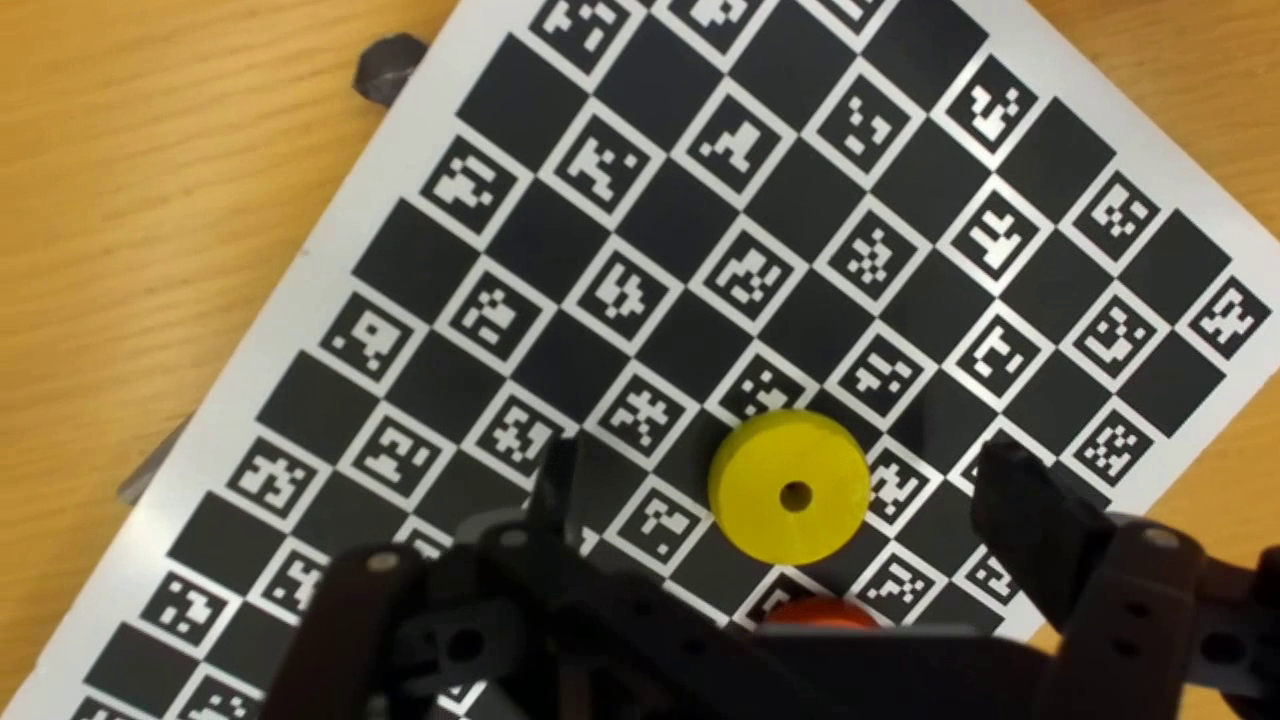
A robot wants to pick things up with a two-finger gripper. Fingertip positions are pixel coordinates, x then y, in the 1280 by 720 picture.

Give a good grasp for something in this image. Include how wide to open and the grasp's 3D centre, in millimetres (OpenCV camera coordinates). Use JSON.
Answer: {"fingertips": [[678, 543], [892, 410]], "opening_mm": 59, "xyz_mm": [33, 27, 172]}

